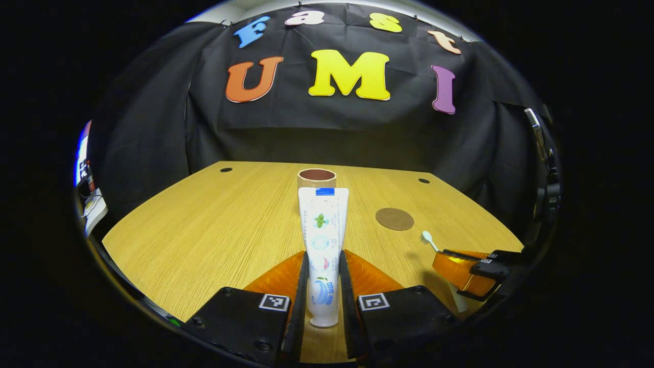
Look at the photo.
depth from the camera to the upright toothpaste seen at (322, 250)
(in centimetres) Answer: 12.7 cm
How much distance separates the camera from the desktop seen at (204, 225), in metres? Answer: 0.246 m
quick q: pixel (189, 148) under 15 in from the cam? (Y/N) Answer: N
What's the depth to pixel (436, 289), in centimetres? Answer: 14.5 cm
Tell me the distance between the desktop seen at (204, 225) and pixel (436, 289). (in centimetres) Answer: 41.1 cm
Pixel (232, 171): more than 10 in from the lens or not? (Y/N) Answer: Y
